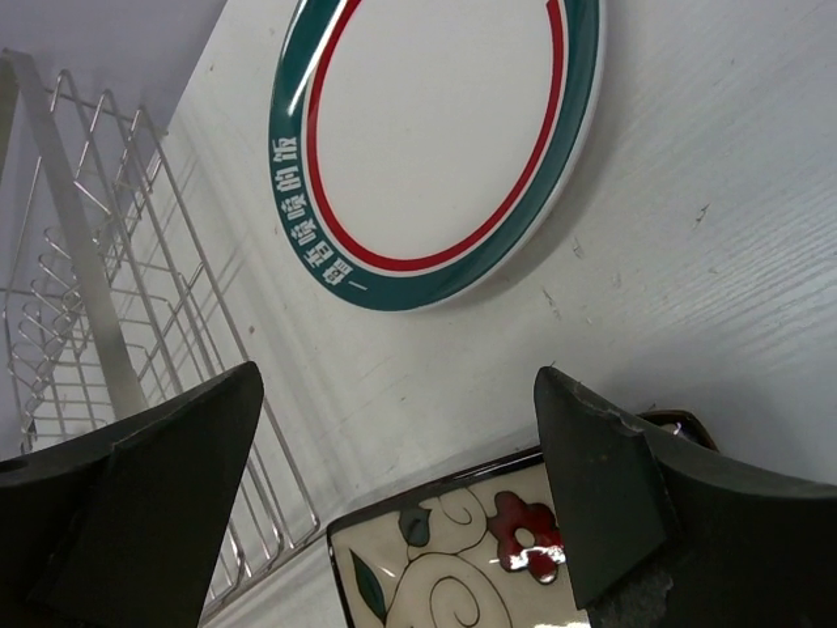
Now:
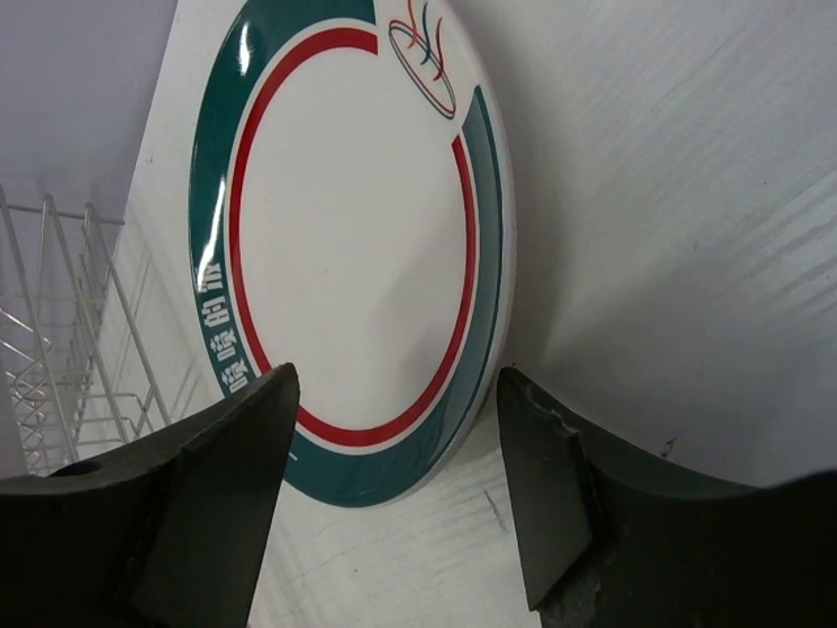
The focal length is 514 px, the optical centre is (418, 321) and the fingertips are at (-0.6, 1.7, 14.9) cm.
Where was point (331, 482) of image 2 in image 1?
[393, 298]
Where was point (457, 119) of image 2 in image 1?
out of view
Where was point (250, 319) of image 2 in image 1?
[320, 185]
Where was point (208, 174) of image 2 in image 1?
[298, 55]
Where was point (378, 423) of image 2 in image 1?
[441, 249]
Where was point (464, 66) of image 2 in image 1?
out of view
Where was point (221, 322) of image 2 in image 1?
[293, 188]
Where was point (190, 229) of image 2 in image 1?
[272, 105]
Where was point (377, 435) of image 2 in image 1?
[442, 256]
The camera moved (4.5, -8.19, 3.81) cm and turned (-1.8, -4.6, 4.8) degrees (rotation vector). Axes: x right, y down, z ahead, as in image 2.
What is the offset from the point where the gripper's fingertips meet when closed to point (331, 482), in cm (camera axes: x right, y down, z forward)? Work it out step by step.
Match in image 1: (393, 298)
Lens distortion: small
With the camera's turn undone = (393, 298) rotated by (1.8, 4.6, -4.8) degrees = (432, 282)
Shift in y = 282 - 482 = -200 px
Pixels from centre = 282 - 321 = -39 px
Depth = (focal length × move down - pixels from centre × move ahead) / shift = (514 × (-8.19) - (-39) × 3.81) / (-200) = (-4209.66 - (-148.59)) / (-200) = -4061.07 / (-200) = 20.3 cm
Right of the camera = (x - centre x) × depth / focal length = (331 - 418) × 20.3 / 514 = -3.4 cm
Down from the camera = (y - centre y) × depth / focal length = (482 - 321) × 20.3 / 514 = 6.4 cm
Offset = (right, down, depth) - fingertips = (-3.4, 6.4, 20.3) - (-0.6, 1.7, 14.9) = (-2.8, 4.7, 5.4) cm
Between the fingers? no
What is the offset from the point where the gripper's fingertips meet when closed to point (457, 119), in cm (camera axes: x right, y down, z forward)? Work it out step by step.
Match in image 1: out of view, so can't triangulate
Depth ≈ 14.8 cm
Right of the camera = (x - centre x) × depth / focal length = (457 - 418) × 14.8 / 514 = 1.1 cm
Down from the camera = (y - centre y) × depth / focal length = (119 - 321) × 14.8 / 514 = -5.8 cm
Offset = (right, down, depth) - fingertips = (1.1, -5.8, 14.8) - (-0.6, 1.7, 14.9) = (1.7, -7.5, -0.1) cm
Between the fingers? no
